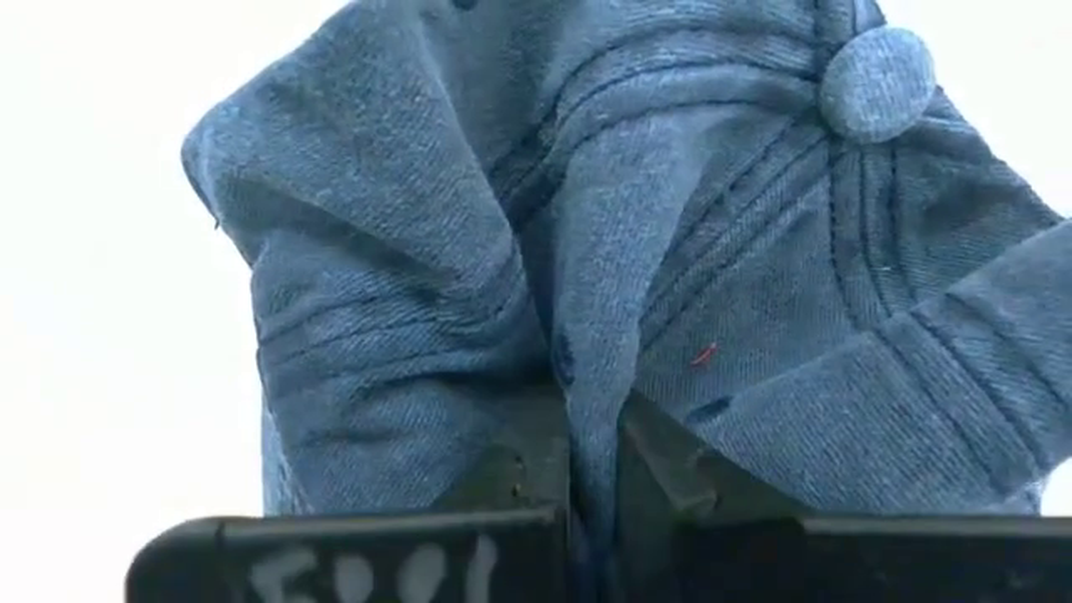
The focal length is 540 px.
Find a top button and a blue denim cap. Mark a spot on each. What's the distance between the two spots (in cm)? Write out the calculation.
Top button: pixel (880, 82), depth ≈ 10.4 cm
Blue denim cap: pixel (667, 198), depth ≈ 9.9 cm
Difference in the image plane ≈ 4.9 cm
Depth difference = 10.4 − 9.9 = 0.5 cm
Distance = √(difference in the image plane² + depth difference²) = √(4.9² + 0.5²) = 4.9 cm
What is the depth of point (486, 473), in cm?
6.7
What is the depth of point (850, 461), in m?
0.096
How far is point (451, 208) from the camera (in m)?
0.093
